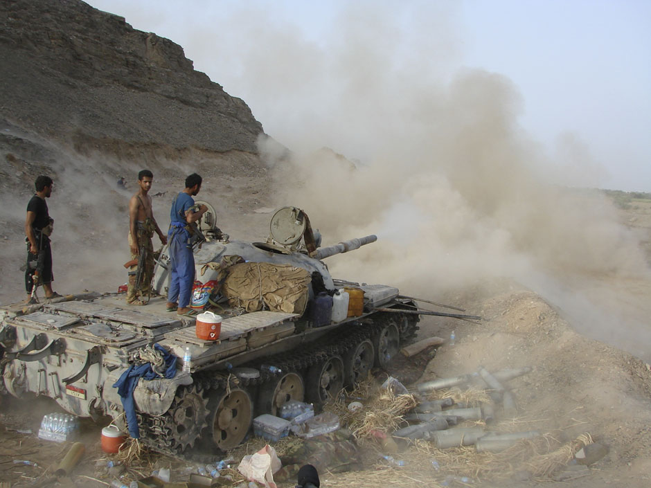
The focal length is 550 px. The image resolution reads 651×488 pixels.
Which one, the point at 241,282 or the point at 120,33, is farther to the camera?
the point at 120,33

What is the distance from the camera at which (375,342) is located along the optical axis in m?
9.00

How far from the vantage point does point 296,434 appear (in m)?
6.07

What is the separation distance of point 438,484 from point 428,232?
11.7 m

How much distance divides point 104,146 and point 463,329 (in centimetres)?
1737

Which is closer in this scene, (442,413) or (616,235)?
(442,413)

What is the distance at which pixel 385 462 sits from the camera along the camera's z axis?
228 inches

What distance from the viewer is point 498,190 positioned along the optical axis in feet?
62.4

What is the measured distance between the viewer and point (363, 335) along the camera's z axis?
8.34 metres

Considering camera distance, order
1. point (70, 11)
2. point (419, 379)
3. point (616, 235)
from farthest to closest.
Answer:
point (70, 11) → point (616, 235) → point (419, 379)

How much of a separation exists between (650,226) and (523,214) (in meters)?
13.0

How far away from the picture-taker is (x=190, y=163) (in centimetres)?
2581

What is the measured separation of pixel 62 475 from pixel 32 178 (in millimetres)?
14413

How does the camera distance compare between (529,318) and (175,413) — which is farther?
(529,318)

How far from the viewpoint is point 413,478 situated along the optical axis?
5.29 m

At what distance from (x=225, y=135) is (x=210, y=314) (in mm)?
25717

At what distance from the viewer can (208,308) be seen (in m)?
6.49

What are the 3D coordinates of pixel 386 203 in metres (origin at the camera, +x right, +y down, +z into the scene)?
(2.27, -1.51, 20.66)

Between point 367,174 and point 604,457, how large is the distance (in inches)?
710

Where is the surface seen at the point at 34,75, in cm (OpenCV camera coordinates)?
(-1239, -716, 2344)

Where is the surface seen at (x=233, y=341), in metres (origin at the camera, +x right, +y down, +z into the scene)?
(-0.92, 0.98, 5.51)

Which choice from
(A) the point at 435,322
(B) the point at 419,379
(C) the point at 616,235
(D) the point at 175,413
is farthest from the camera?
(C) the point at 616,235

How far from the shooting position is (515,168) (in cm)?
1936
